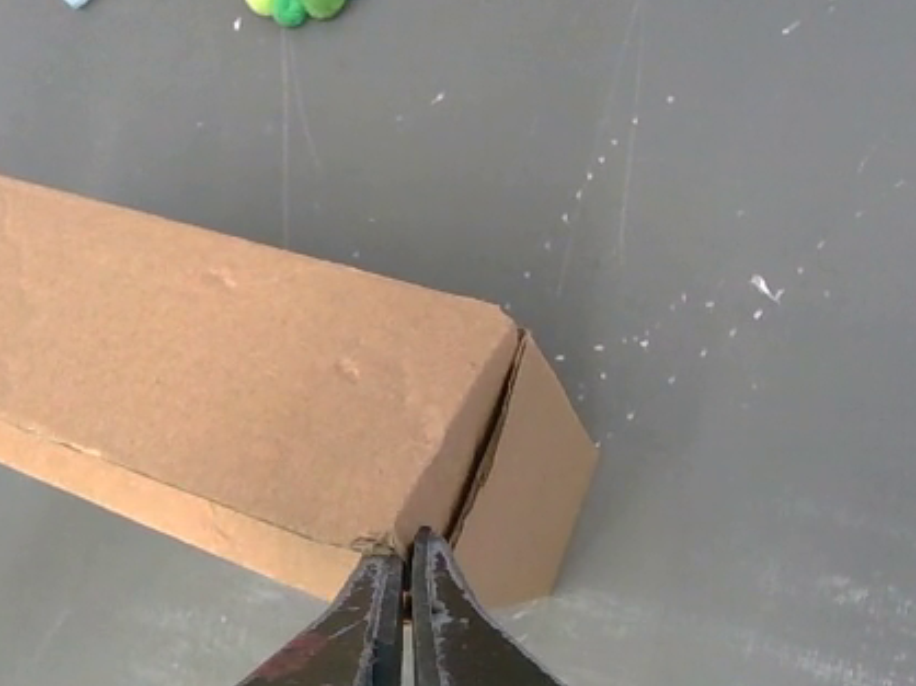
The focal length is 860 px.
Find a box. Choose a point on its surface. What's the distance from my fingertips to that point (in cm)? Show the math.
Where the fingertips would meet: at (409, 553), depth ~ 14.9 cm
Box: at (283, 408), depth ~ 17.0 cm
Ahead = object depth - fingertip depth = 17.0 - 14.9 = 2.1 cm
Right of the fingertips ~ -2.5 cm
Down from the fingertips ~ -2.6 cm
Straight-line distance = sqrt(ahead**2 + right**2 + down**2) = sqrt(2.1**2 + (-2.5)**2 + (-2.6)**2) = 4.2 cm
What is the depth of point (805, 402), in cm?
31.8
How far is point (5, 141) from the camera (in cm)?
43.9
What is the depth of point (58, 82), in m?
0.434
